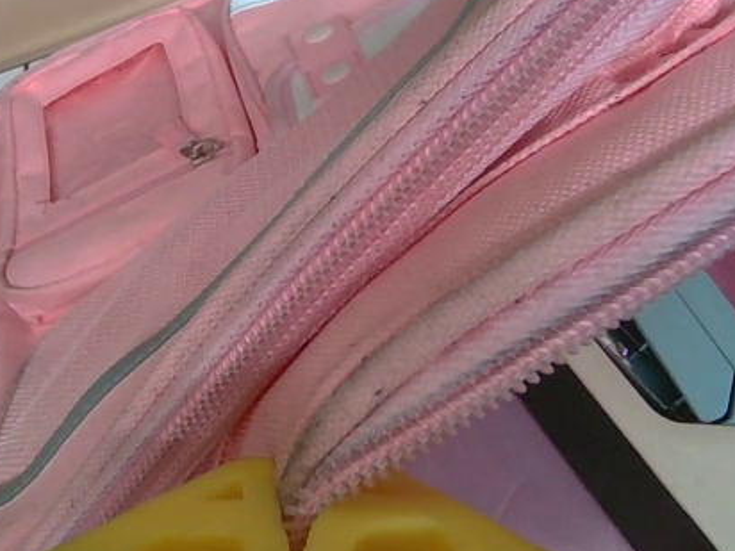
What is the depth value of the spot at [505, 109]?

8.8 cm from the camera.

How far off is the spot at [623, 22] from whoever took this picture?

Approximately 8.9 cm.

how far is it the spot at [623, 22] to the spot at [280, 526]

That's roughly 7.1 cm.

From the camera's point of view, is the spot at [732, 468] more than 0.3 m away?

no

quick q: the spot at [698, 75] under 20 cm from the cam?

yes

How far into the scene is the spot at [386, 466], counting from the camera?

It's roughly 7.8 cm from the lens.

